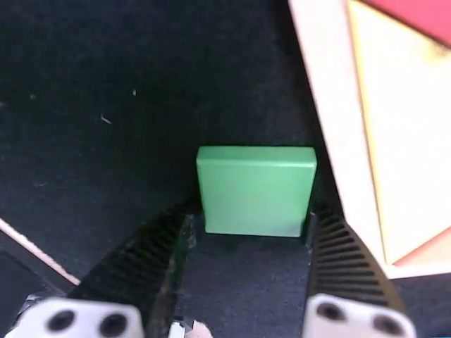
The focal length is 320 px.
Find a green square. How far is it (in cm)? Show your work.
Position in the image: (255, 191)
Edge pixels: (199, 190), (311, 192)
Size in the image = sqrt((311 - 199)**2 + (192 - 190)**2) = 112 px
Actual size ~ 3.6 cm
Depth = focal length * actual size / size in the image = 320 * 3.6 / 112 = 10.3 cm
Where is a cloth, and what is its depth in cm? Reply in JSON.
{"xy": [106, 70], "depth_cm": 8.8}
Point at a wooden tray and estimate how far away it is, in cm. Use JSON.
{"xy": [320, 105], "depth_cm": 8.1}
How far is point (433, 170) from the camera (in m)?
0.093
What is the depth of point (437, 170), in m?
0.093
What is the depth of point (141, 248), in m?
0.099
